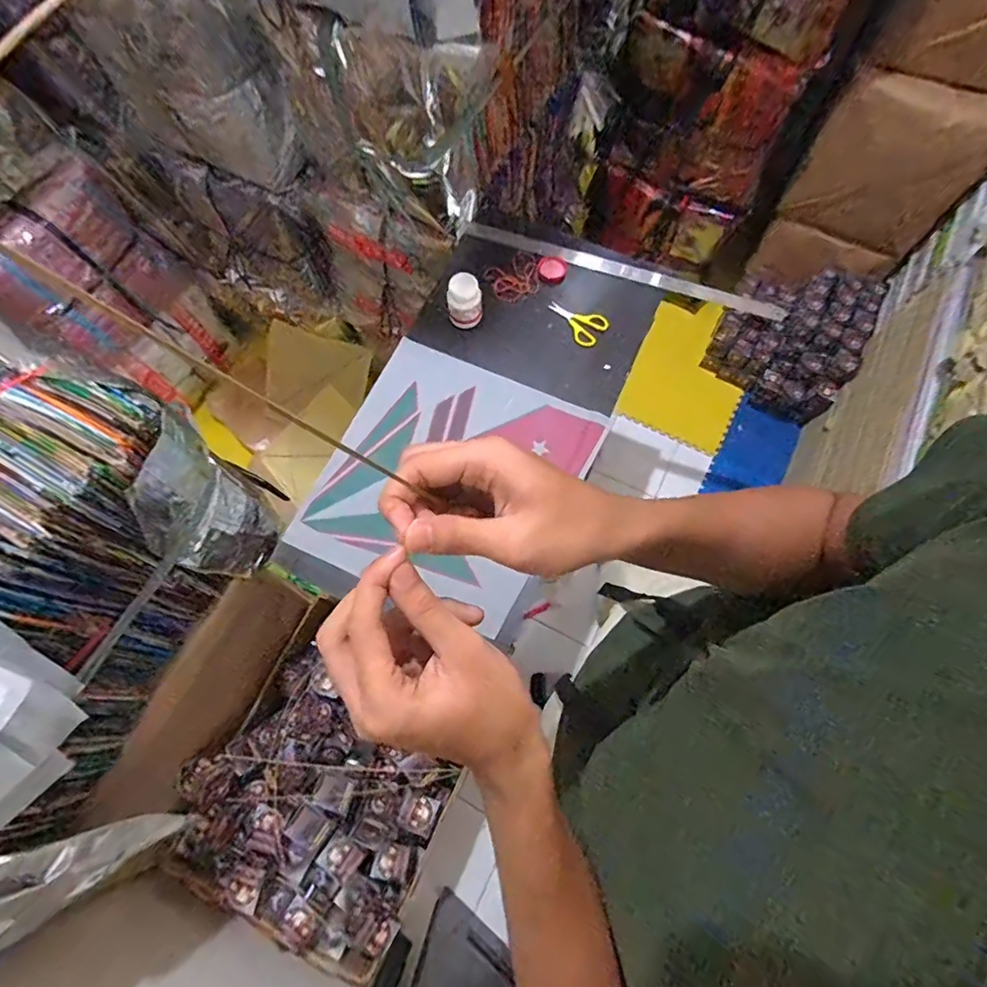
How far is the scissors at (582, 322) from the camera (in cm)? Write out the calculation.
Edges: (548, 307), (609, 323)
Physical span across the view ≈ 11.7 cm
Span in pixels = √((609 - 548)² + (323 - 307)²) = 63 px
Focal length ≈ 520 px
Distance = focal length × physical span / span in pixels = 520 × 11.7 / 63 = 96.6 cm
